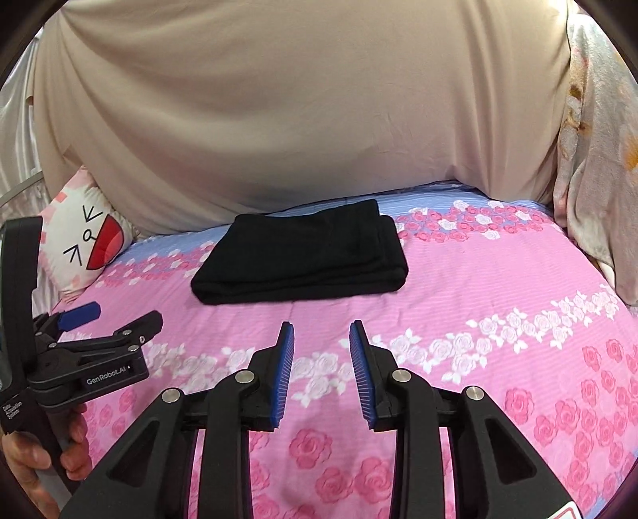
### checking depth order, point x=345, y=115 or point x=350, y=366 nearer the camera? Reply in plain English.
The closer one is point x=350, y=366.

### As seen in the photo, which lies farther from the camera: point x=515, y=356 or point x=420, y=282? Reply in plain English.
Point x=420, y=282 is further away.

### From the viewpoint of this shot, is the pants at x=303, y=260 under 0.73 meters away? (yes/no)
Yes.

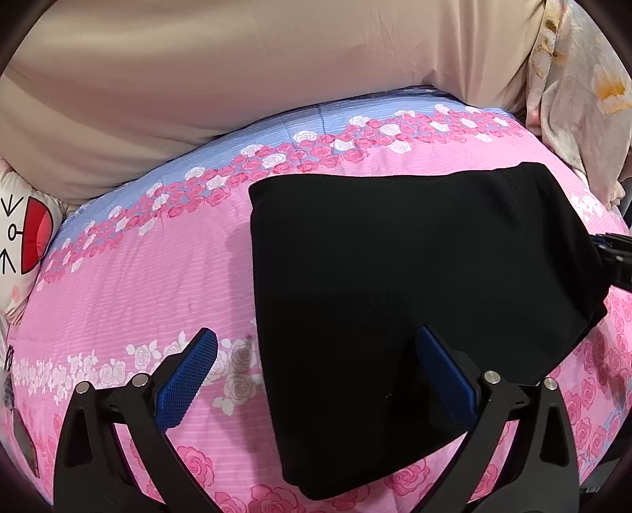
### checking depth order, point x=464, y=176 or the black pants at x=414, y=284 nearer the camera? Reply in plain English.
The closer one is the black pants at x=414, y=284.

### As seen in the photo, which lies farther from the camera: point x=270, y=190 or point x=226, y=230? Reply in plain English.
Point x=226, y=230 is further away.

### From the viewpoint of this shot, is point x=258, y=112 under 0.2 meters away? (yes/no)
No.

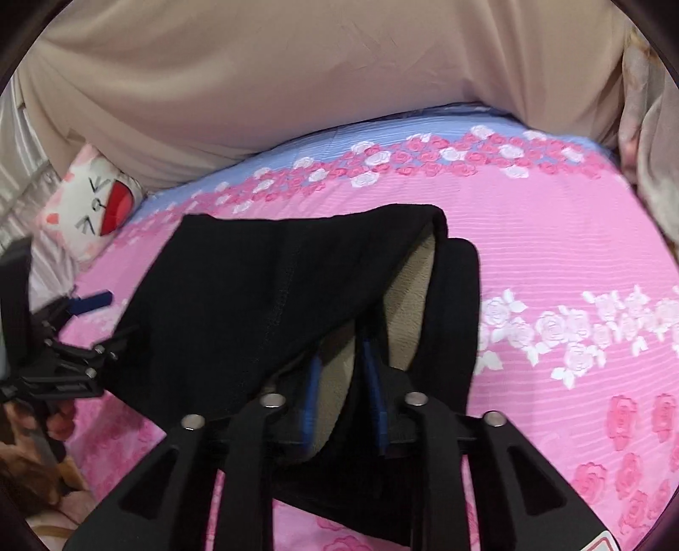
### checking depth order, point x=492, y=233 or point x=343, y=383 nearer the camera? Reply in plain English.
The closer one is point x=343, y=383.

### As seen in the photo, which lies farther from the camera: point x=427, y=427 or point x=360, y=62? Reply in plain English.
Point x=360, y=62 is further away.

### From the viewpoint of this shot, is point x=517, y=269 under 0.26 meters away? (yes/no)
Yes.

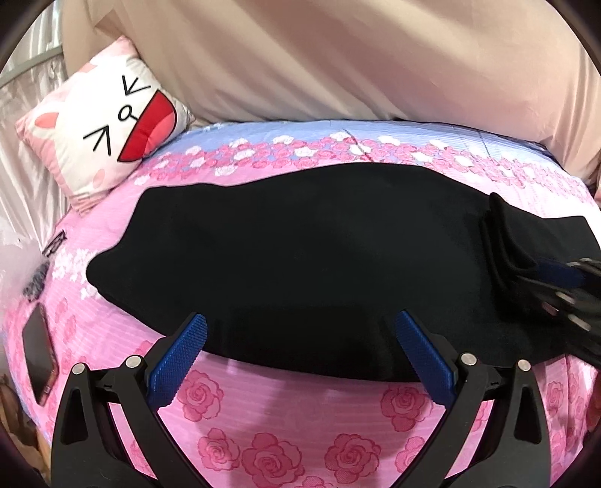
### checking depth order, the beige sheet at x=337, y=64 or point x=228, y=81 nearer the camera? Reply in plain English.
The closer one is the beige sheet at x=337, y=64.

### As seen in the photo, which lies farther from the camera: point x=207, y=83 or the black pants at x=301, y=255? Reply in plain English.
Point x=207, y=83 is further away.

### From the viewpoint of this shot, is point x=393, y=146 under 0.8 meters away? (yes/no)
Yes.

